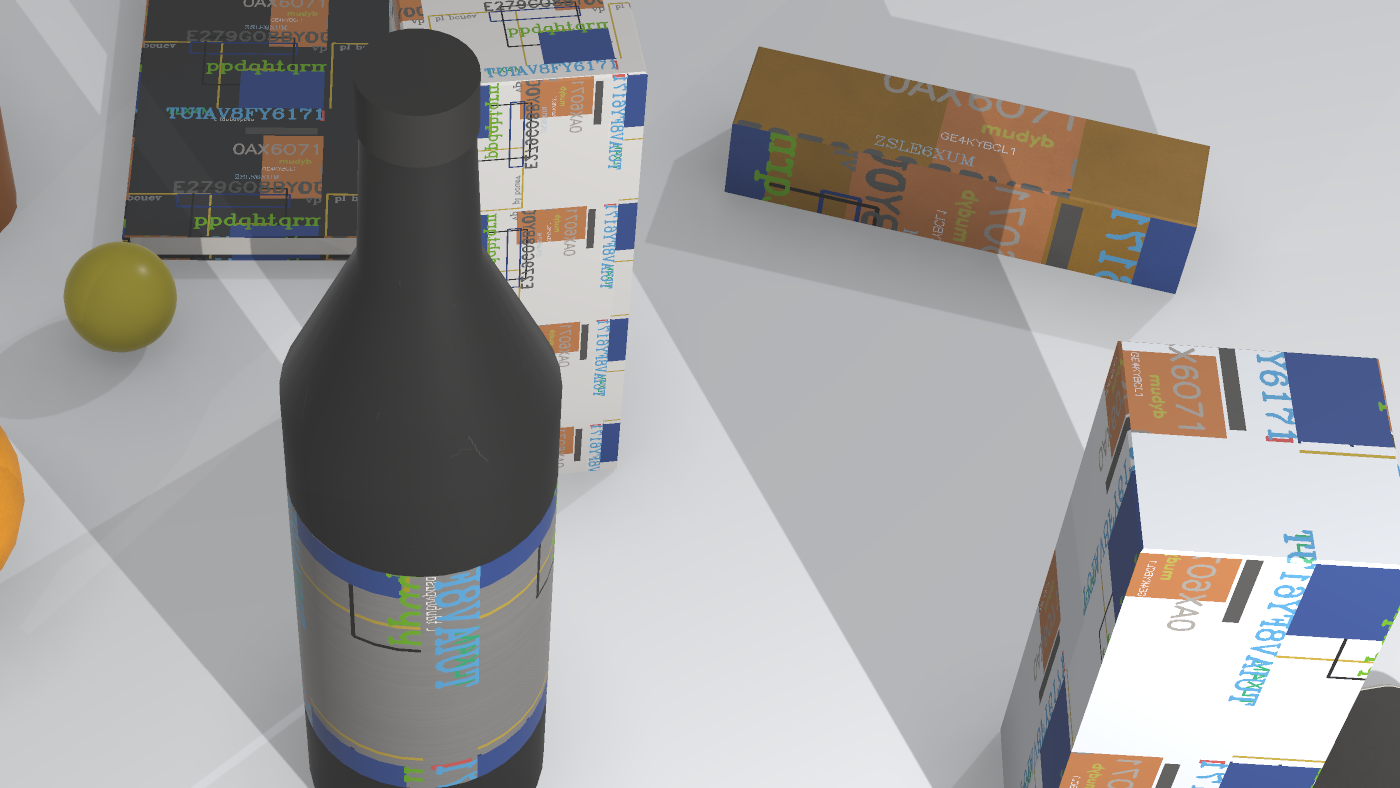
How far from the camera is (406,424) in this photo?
662 millimetres

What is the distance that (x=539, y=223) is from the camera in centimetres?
81.2

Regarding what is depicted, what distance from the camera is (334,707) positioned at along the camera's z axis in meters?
0.766

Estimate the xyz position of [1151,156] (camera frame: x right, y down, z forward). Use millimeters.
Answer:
(172, -91, 985)

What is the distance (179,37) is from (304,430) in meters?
0.392

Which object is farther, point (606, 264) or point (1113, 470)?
point (606, 264)

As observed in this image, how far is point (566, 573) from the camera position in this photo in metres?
0.888

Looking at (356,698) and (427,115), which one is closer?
(427,115)

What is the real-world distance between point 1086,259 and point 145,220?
356mm

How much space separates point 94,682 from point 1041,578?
0.324m

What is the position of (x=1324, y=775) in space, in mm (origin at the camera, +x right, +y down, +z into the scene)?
(205, 125, 848)

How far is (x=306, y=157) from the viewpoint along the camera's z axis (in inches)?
38.85

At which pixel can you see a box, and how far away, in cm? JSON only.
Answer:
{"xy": [967, 169], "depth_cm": 97.3}

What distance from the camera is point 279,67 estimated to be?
1.017 m

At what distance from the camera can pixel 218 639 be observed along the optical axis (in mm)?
860

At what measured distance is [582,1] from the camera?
0.789 metres

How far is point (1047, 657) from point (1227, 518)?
126mm

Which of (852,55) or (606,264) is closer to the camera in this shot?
(606,264)
